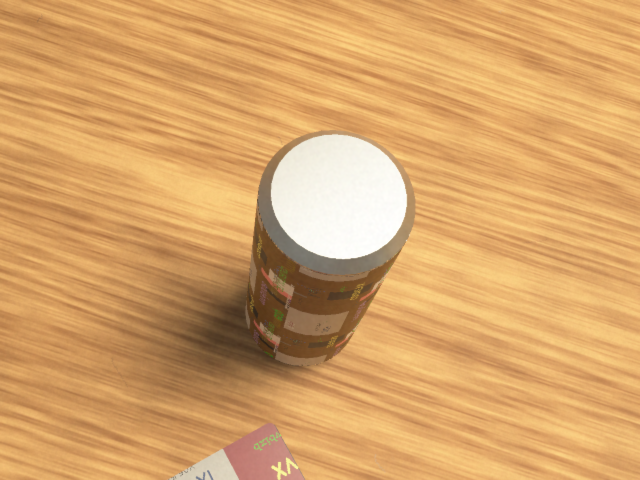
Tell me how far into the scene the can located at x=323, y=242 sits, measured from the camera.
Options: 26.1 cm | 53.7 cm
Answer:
26.1 cm
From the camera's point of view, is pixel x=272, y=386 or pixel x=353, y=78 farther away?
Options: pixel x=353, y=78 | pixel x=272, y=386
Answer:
pixel x=353, y=78
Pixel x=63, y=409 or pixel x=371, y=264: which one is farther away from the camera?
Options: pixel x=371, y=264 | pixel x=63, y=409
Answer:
pixel x=63, y=409
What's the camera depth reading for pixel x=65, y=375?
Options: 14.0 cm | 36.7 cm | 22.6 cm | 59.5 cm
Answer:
36.7 cm
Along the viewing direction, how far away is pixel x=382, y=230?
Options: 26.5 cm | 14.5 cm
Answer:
26.5 cm
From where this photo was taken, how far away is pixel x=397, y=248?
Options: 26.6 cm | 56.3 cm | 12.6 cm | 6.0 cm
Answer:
26.6 cm
